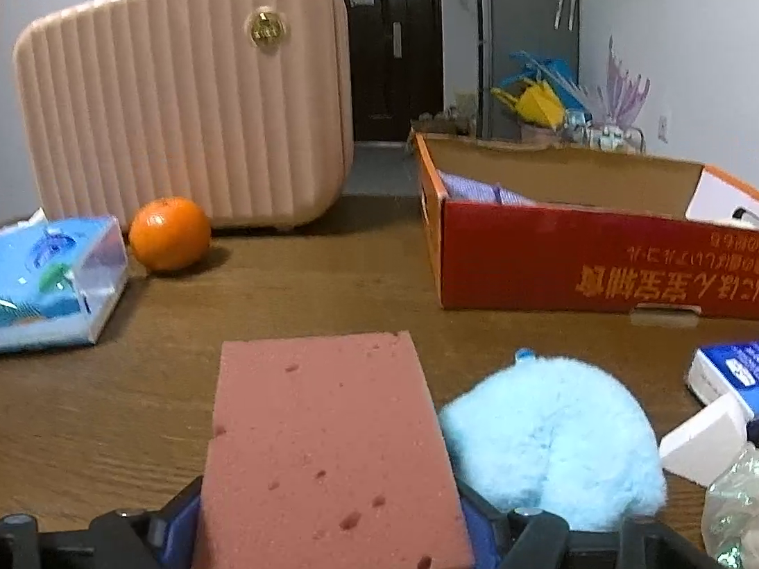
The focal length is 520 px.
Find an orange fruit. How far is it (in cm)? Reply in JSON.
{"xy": [170, 230], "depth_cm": 36.6}
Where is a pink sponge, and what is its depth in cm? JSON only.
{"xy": [332, 511], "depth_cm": 12.7}
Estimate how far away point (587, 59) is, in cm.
210.3
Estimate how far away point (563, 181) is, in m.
0.465
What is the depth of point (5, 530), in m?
0.081
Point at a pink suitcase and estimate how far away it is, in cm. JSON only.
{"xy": [205, 82], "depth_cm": 36.3}
